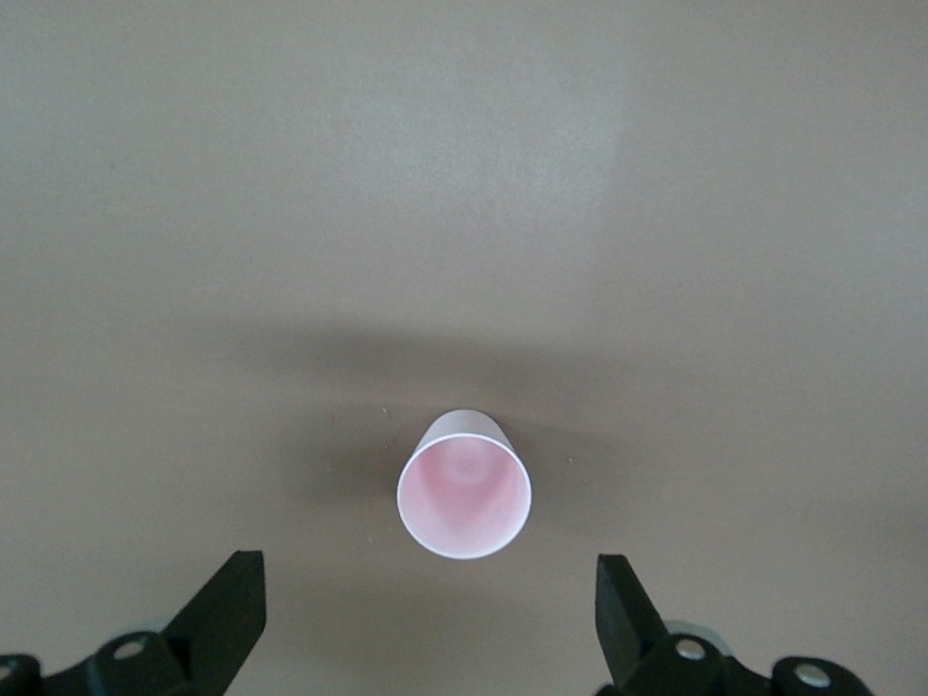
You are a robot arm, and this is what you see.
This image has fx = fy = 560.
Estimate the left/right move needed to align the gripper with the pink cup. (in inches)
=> 0.3 inches right
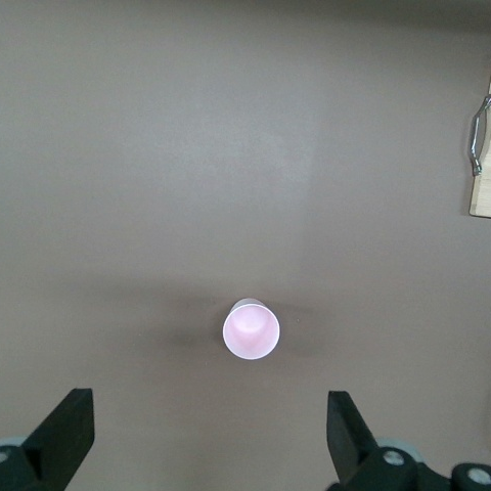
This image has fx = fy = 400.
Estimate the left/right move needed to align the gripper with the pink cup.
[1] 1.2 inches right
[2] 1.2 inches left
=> 1
